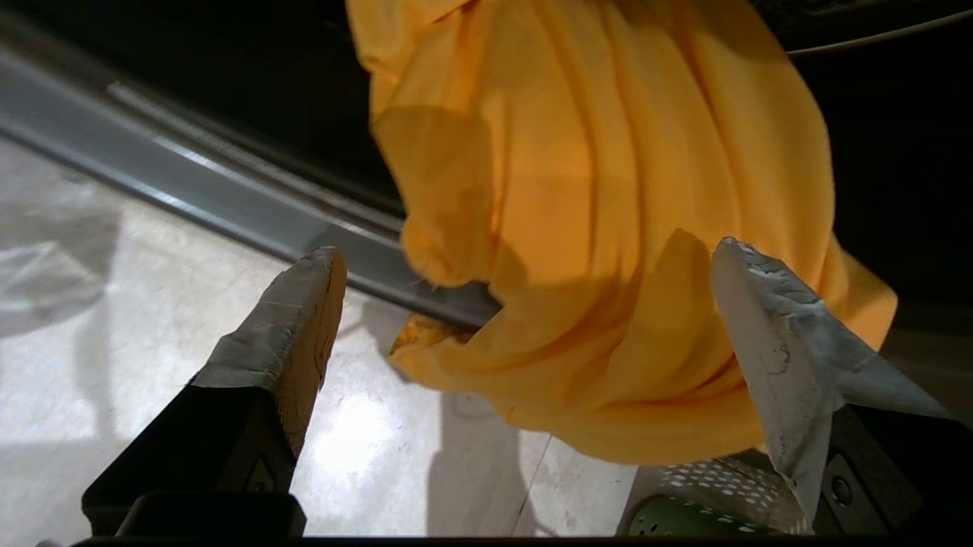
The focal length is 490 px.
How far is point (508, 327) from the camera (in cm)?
18.8
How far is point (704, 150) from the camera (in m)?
0.149
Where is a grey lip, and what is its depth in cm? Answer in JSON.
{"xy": [227, 197], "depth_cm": 26.2}
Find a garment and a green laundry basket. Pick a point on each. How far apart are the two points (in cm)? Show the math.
Garment: pixel (592, 191), depth ≈ 15.2 cm
Green laundry basket: pixel (668, 523), depth ≈ 58.8 cm
Gap across the image ≈ 37.5 cm
Depth gap = 58.8 - 15.2 = 43.6 cm
Total distance = √(gap across the image² + depth gap²) = √(37.5² + 43.6²) = 57.5 cm
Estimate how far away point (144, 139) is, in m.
0.244
